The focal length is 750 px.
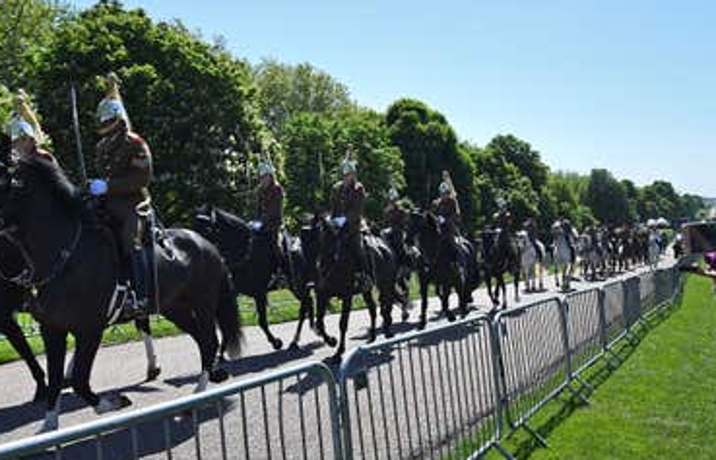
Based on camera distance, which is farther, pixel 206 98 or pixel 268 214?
pixel 206 98

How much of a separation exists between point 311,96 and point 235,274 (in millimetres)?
59028

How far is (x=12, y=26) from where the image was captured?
138ft

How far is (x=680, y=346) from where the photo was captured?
48.1 ft

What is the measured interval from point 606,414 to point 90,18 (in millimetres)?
32002

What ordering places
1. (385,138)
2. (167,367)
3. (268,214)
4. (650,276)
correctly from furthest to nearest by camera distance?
(385,138) > (650,276) > (268,214) > (167,367)

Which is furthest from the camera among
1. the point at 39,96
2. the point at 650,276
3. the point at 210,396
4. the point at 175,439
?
the point at 39,96

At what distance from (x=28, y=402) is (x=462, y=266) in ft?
35.0

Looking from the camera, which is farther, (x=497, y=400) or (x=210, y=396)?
(x=497, y=400)

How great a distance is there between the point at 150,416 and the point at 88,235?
4.71 meters

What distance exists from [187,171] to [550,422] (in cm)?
2768

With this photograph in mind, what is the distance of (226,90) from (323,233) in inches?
982

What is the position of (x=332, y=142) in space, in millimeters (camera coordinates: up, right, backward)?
(6397, -1915, -54407)

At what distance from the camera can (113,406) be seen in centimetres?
734

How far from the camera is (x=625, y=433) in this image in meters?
7.66

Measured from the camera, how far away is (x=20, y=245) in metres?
6.82

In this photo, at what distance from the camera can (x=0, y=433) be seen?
678 centimetres

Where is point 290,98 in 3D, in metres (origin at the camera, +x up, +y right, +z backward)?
(12.42, -6.45, -69.51)

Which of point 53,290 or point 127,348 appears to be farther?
point 127,348

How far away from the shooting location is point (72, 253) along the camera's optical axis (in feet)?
22.9

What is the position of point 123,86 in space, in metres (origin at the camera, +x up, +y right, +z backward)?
(6.47, -10.58, -32.58)

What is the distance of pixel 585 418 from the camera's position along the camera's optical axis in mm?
8258

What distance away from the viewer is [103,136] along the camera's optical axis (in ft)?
26.0
